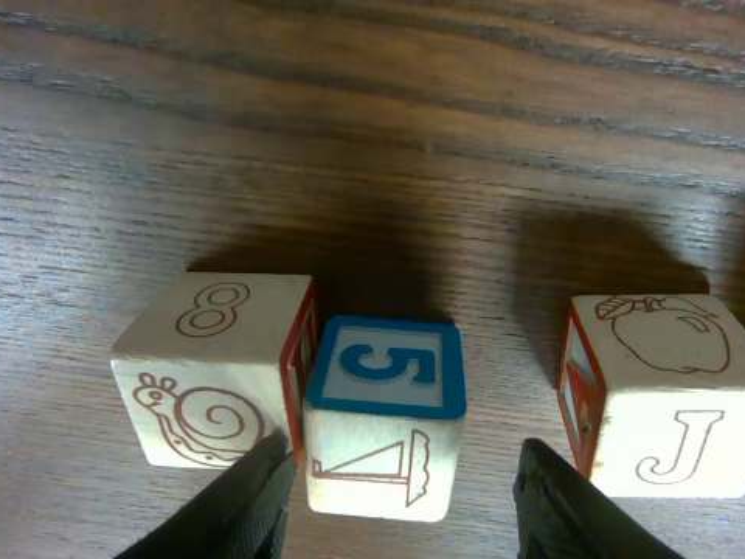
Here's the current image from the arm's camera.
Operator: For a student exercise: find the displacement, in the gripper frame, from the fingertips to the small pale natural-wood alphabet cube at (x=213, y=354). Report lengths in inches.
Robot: Left 1.3 inches; up 0.9 inches; forward 0.0 inches.
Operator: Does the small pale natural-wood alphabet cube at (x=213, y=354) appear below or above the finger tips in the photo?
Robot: Above.
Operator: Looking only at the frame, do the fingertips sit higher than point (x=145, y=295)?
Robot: No.
